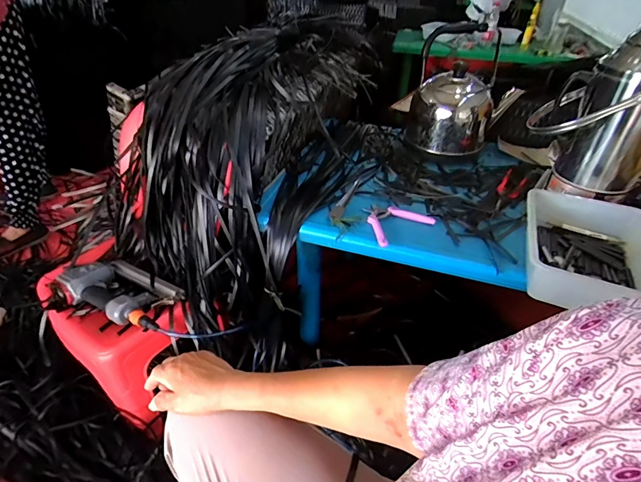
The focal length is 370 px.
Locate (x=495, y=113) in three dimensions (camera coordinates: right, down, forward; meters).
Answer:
(0.462, -0.336, 0.986)

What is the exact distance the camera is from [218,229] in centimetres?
73.6

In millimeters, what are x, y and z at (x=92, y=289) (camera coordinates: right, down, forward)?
(-481, 102, 786)

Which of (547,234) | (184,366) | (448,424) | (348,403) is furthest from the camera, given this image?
(547,234)

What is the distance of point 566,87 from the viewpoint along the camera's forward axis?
0.76 m

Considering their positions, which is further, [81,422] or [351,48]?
[351,48]

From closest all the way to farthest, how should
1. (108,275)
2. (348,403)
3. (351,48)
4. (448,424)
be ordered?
(448,424)
(348,403)
(108,275)
(351,48)

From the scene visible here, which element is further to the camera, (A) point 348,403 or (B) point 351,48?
(B) point 351,48

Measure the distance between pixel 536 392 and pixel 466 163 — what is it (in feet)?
2.81

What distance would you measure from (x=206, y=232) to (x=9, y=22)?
1.08 metres

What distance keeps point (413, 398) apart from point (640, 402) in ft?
0.71

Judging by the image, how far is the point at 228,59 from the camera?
80.5 centimetres

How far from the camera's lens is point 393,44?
6.948ft

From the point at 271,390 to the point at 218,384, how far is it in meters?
0.07

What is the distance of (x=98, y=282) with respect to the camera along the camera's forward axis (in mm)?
806

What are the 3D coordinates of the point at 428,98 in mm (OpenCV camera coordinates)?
(276, -366, 956)

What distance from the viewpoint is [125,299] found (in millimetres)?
742

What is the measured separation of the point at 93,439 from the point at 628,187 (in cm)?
139.4

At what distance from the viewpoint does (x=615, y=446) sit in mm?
175

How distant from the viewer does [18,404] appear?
2.890ft

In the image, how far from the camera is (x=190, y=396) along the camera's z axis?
1.541 feet

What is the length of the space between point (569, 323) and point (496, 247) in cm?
53.6

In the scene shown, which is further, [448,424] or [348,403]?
[348,403]
